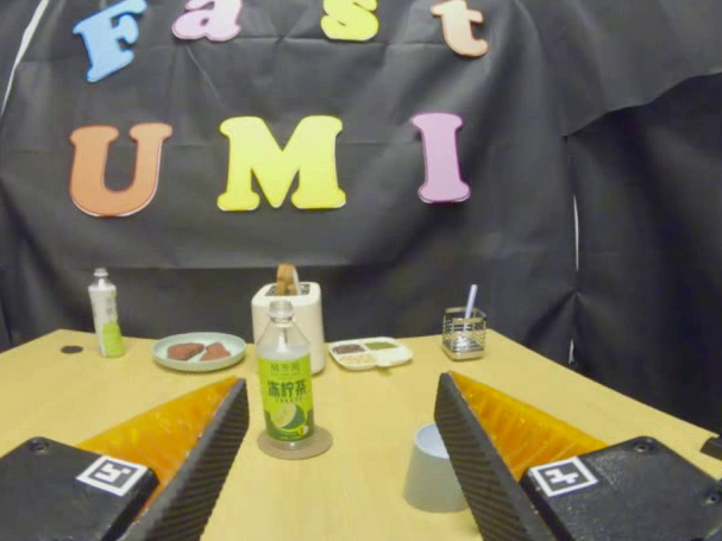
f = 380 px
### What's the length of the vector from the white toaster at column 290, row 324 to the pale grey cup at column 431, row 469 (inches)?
9.6 inches

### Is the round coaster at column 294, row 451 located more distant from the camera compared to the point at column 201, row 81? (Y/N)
N

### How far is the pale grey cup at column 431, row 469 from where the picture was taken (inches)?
Estimated at 10.9 inches.

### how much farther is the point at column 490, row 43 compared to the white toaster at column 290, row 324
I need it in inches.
23.2 inches behind.

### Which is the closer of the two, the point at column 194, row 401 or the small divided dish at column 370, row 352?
Looks like the point at column 194, row 401.

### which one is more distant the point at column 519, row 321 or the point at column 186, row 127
The point at column 519, row 321.

